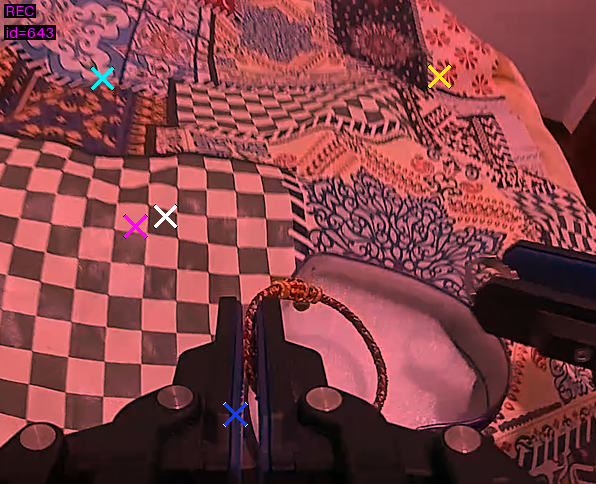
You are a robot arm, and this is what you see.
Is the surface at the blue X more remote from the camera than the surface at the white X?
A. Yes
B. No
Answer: B.
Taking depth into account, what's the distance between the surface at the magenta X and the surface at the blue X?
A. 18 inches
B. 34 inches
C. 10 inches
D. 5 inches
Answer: D.
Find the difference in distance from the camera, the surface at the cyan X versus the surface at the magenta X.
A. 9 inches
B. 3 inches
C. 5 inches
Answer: C.
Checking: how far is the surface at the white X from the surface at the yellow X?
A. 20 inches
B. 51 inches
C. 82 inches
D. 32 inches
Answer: A.
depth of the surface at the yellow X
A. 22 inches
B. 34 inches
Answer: A.
